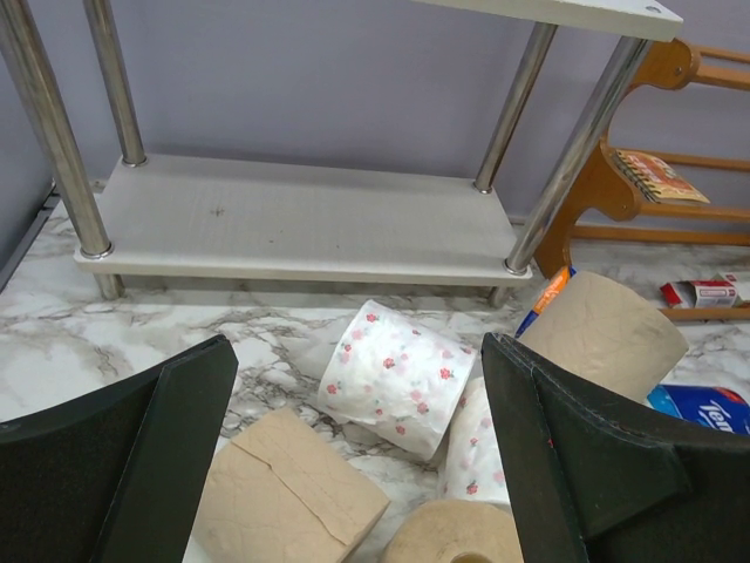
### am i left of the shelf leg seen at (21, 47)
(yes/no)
No

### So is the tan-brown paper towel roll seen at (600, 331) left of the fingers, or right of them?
Right for the tan-brown paper towel roll seen at (600, 331).

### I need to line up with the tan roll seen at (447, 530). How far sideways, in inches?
About 2.0 inches to the right.

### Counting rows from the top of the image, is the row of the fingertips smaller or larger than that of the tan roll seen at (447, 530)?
The row number is smaller for the fingertips.

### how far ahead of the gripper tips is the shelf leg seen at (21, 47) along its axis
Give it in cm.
25.2 centimetres.

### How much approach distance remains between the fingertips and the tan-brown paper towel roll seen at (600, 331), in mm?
Approx. 125 millimetres.

